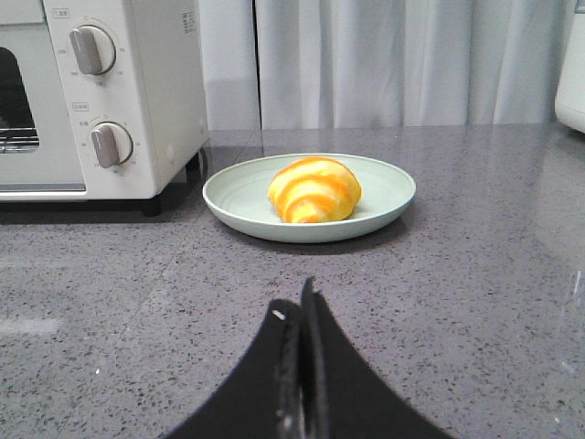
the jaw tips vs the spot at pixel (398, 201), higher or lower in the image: lower
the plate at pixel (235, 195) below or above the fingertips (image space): above
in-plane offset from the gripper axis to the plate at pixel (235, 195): 6.0 cm to the left / 7.5 cm down
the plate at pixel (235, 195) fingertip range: 34.4 cm
